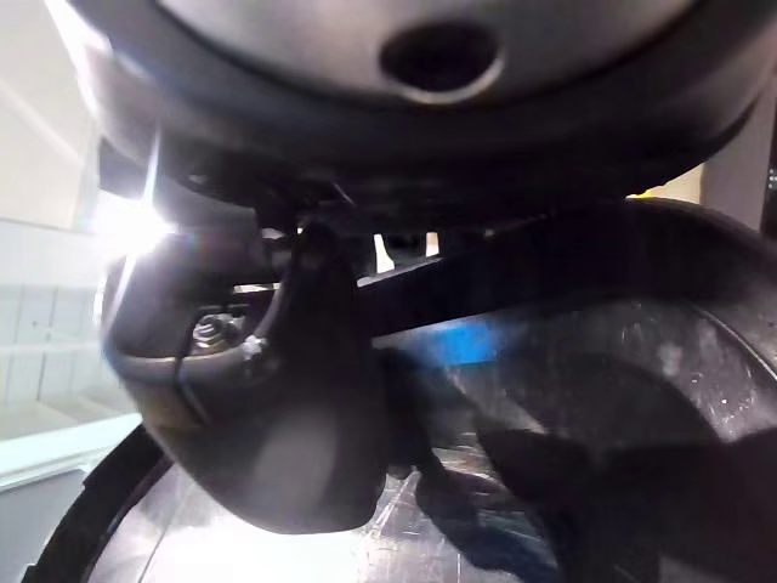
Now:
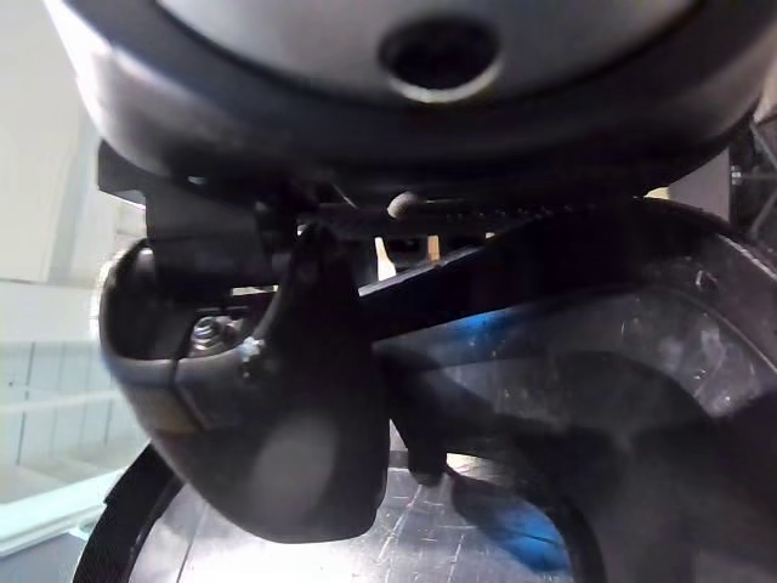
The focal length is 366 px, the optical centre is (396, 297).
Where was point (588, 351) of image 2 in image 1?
moved
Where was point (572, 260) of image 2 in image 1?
moved
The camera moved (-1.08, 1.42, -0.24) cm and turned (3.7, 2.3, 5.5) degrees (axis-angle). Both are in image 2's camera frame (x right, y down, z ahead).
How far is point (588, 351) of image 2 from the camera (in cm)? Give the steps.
In image 1: it moved, so can't triangulate
Depth by eye ≈ 9.8 cm
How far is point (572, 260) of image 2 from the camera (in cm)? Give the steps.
In image 1: it moved, so can't triangulate
Depth by eye ≈ 10.1 cm
